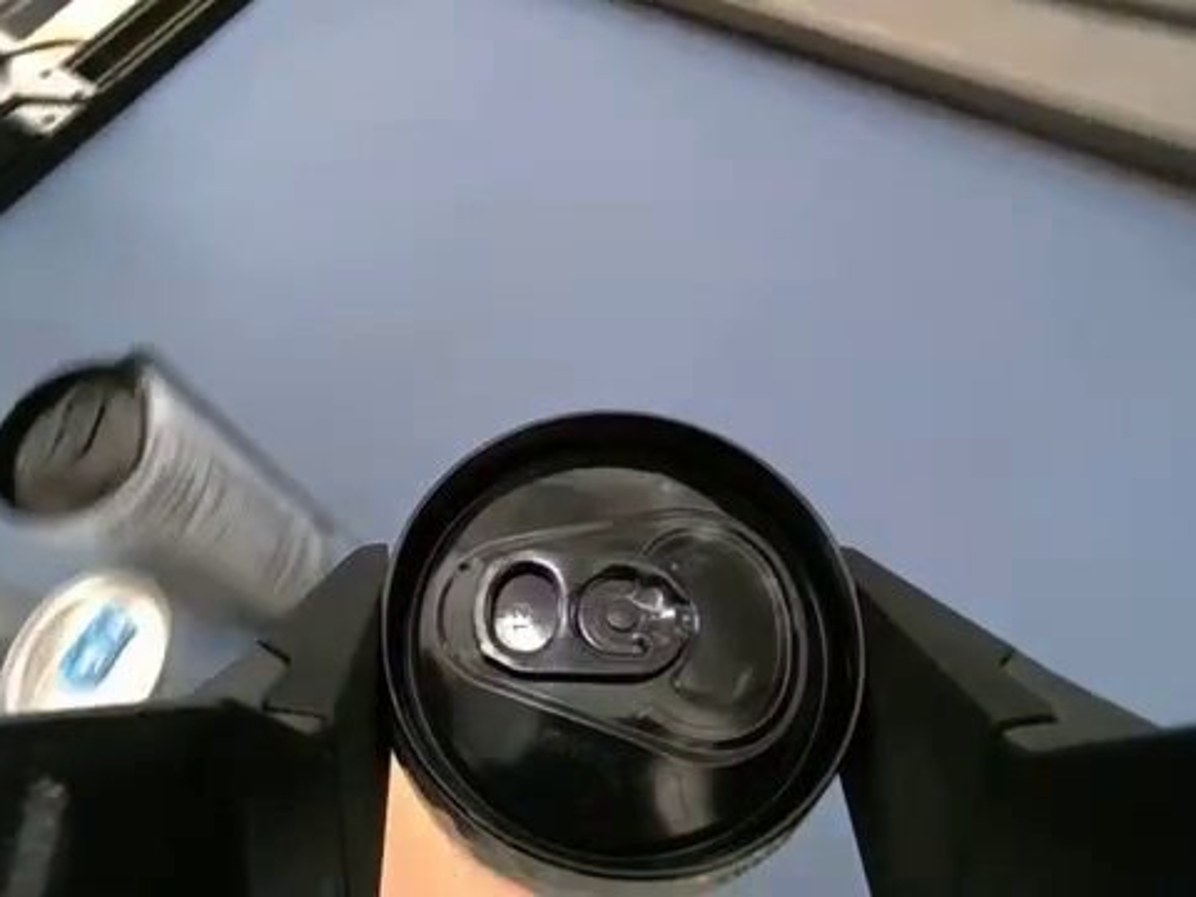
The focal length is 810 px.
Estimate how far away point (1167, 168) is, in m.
0.43
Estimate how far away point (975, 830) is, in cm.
6.9
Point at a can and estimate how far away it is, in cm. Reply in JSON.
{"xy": [125, 474], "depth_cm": 23.0}
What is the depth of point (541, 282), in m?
0.49
